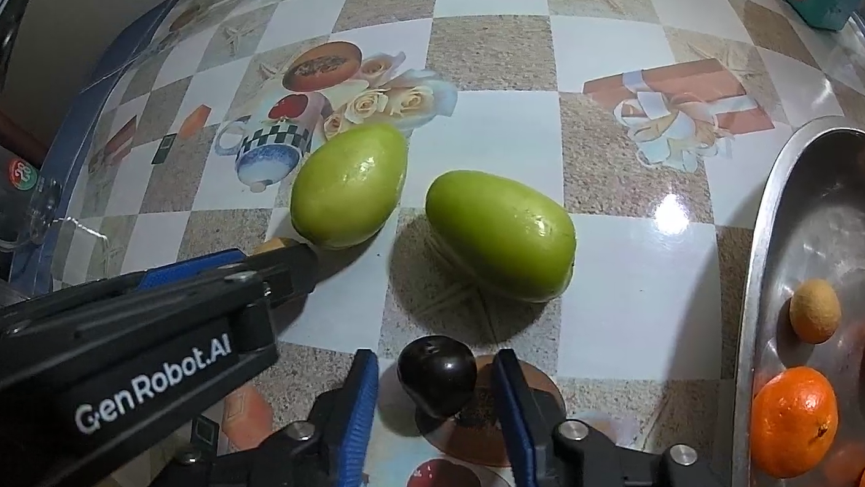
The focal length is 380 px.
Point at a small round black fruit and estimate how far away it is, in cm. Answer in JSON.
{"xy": [438, 369], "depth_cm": 11.2}
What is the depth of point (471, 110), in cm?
16.1
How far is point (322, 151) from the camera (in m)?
0.13
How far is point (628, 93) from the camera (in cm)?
14.6
